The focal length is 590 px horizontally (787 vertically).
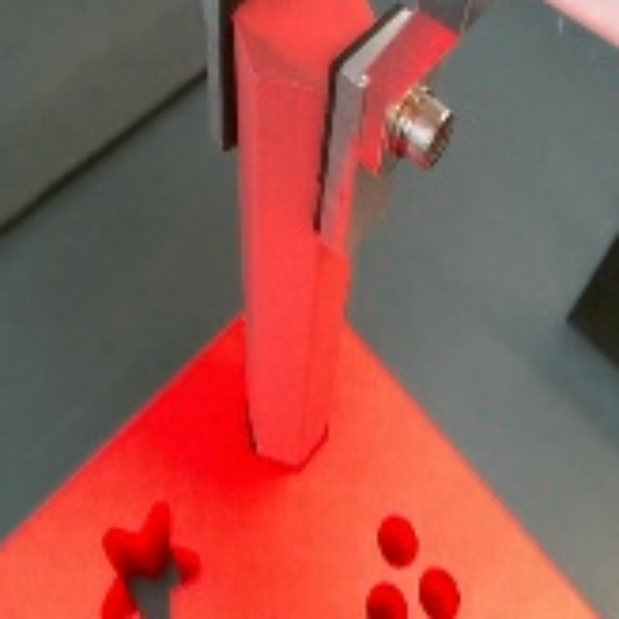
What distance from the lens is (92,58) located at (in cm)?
34.2

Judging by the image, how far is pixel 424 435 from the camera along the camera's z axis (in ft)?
0.799

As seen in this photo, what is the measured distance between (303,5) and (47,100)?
0.256m

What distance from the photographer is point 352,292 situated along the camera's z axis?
0.329 meters

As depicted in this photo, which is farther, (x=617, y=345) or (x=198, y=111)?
(x=198, y=111)

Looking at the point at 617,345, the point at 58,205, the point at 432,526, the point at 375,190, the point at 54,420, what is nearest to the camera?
the point at 375,190

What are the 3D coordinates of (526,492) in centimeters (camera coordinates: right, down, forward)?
(10.1, 6.4, 28.9)

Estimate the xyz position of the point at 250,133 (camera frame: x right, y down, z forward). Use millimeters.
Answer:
(-13, -29, 129)

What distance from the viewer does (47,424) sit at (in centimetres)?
28.3

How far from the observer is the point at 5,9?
311 millimetres

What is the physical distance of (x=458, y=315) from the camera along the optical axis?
0.328 m

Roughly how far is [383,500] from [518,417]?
107mm

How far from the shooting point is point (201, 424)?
9.35 inches

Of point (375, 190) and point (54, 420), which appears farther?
point (54, 420)

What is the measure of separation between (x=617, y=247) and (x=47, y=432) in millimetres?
281

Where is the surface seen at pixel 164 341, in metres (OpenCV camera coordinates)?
(-0.077, 0.013, 0.307)

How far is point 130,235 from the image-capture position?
33.4 cm

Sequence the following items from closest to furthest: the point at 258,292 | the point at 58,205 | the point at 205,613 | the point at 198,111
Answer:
the point at 258,292 < the point at 205,613 < the point at 58,205 < the point at 198,111

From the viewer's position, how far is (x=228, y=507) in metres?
0.225

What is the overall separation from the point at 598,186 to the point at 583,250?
43 millimetres

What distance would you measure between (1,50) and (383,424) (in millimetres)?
257

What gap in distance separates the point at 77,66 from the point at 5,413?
0.158 meters

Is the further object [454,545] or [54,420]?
[54,420]
